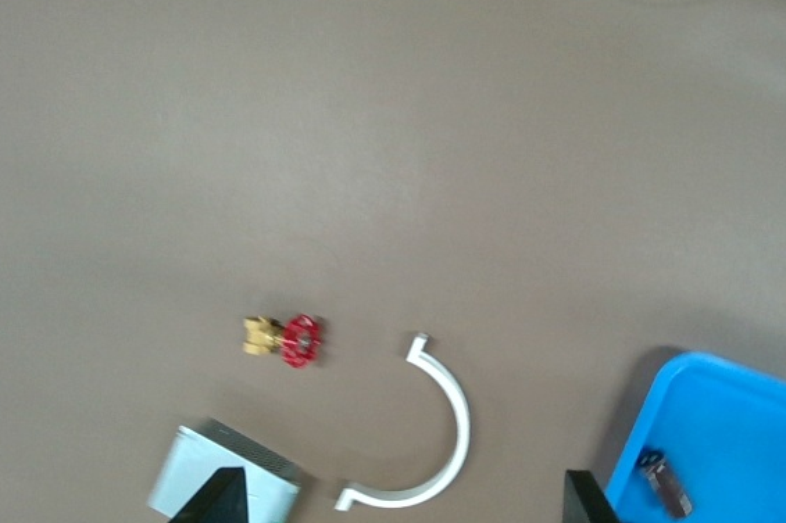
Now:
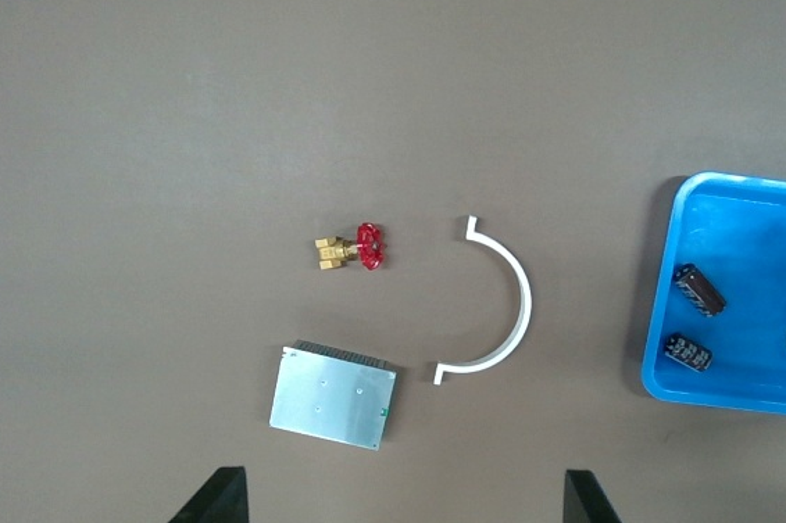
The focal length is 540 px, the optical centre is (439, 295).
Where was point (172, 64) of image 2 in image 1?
[146, 99]
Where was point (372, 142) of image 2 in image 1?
[334, 227]
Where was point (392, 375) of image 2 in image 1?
[294, 488]
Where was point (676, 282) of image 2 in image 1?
[641, 468]
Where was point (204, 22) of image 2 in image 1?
[189, 64]
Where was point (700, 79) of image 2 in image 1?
[718, 244]
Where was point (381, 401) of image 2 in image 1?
[275, 514]
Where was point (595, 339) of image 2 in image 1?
[533, 504]
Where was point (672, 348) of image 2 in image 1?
out of view
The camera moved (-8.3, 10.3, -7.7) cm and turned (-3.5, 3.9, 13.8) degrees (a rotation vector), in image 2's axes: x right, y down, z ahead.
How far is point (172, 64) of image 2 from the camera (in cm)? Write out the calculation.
Same point in image 1: (146, 99)
Lens distortion: small
Without the rotation = (146, 99) rotated by (3.5, -3.9, -13.8) degrees = (44, 137)
Disparity in x = 44 - 172 = -128 px
Pixels from centre = 44 - 439 = -395 px
Depth = (focal length * move right - pixels from centre * move ahead) / disparity = (540 * (-8.3) - (-395) * (-7.7)) / (-128) = (-4482 - 3041.5) / (-128) = -7523.5 / (-128) = 58.8 cm
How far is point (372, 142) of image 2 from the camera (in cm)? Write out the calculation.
Same point in image 1: (334, 227)
Lens distortion: small
Without the rotation = (334, 227) rotated by (3.5, -3.9, -13.8) degrees = (277, 224)
Disparity in x = 277 - 372 = -95 px
Pixels from centre = 277 - 439 = -162 px
Depth = (focal length * move right - pixels from centre * move ahead) / disparity = (540 * (-8.3) - (-162) * (-7.7)) / (-95) = (-4482 - 1247.4) / (-95) = -5729.4 / (-95) = 60.3 cm
